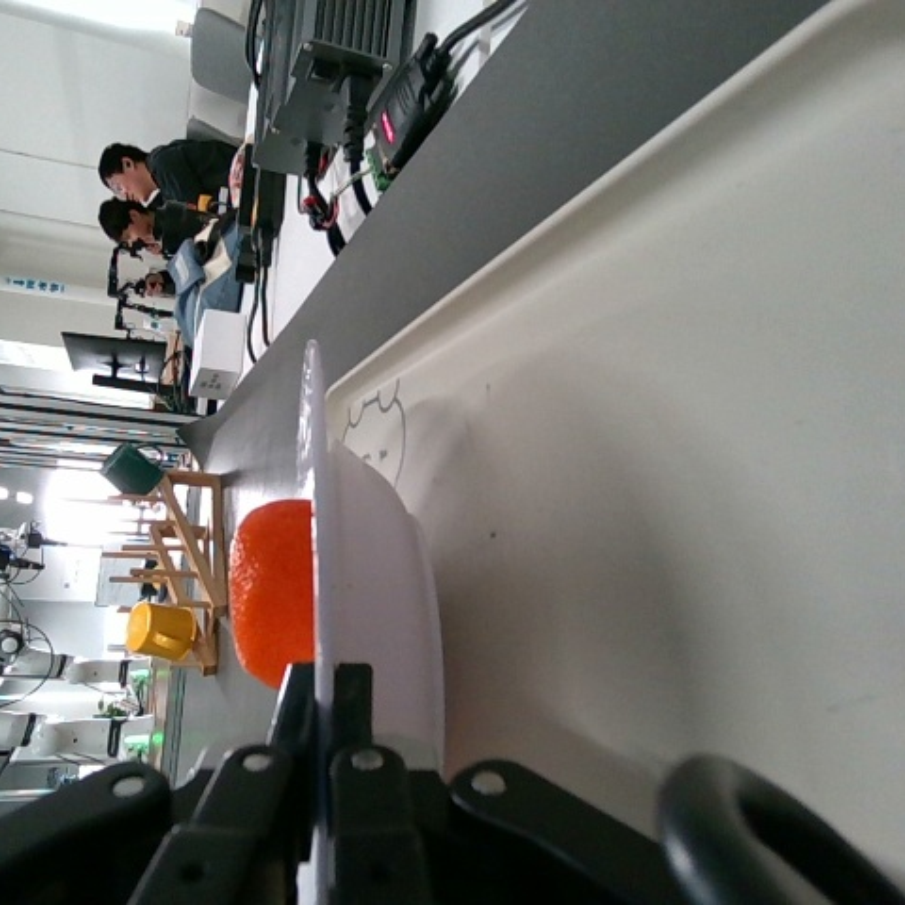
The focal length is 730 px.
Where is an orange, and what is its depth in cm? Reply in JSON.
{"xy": [270, 551], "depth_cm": 22.7}
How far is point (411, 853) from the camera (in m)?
0.088
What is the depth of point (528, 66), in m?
0.243
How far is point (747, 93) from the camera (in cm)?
13.0
